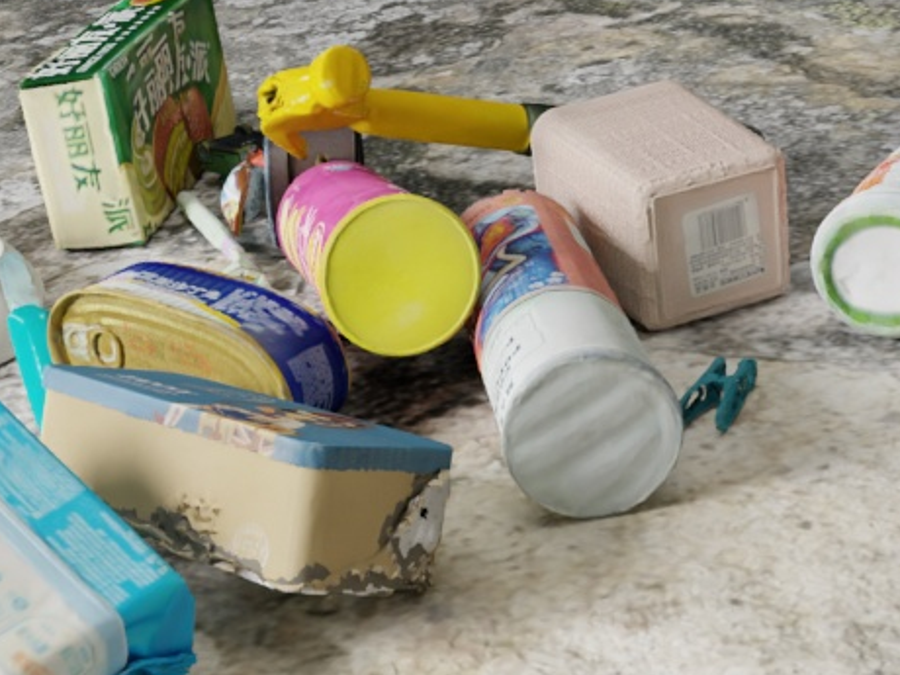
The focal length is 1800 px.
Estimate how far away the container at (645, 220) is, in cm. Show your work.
Edge pixels: (534, 185), (786, 185)
Real span across the line of sight ~ 12.5 cm
Span in the image = 786 - 534 = 252 px
Distance from the camera = focal length * real span / span in the image = 1800 * 12.5 / 252 = 89.3 cm
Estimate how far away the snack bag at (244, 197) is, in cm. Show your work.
Edge pixels: (259, 149), (237, 235)
Real span across the line of sight ~ 5.4 cm
Span in the image = sqrt((259 - 237)**2 + (235 - 149)**2) = 89 px
Distance from the camera = focal length * real span / span in the image = 1800 * 5.4 / 89 = 109.2 cm
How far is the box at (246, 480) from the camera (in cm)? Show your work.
Edge pixels: (38, 433), (440, 537)
Real span across the line of sight ~ 16.5 cm
Span in the image = sqrt((440 - 38)**2 + (537 - 433)**2) = 415 px
Distance from the camera = focal length * real span / span in the image = 1800 * 16.5 / 415 = 71.6 cm
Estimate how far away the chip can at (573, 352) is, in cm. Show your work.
Edge pixels: (519, 189), (610, 516)
Real span across the line of sight ~ 15.0 cm
Span in the image = sqrt((610 - 519)**2 + (516 - 189)**2) = 339 px
Distance from the camera = focal length * real span / span in the image = 1800 * 15.0 / 339 = 79.6 cm
